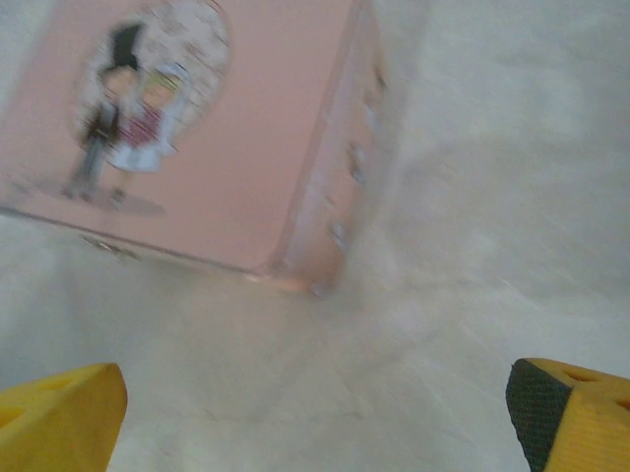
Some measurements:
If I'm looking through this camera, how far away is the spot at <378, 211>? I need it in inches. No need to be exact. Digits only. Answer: 10
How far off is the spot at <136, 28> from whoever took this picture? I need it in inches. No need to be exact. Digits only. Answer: 10
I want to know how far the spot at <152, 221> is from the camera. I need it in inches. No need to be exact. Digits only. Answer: 8
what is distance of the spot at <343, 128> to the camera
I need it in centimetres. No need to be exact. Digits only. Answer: 21
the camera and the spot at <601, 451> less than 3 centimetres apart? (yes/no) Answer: No
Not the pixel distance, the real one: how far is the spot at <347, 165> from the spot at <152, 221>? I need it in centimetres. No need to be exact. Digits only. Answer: 11
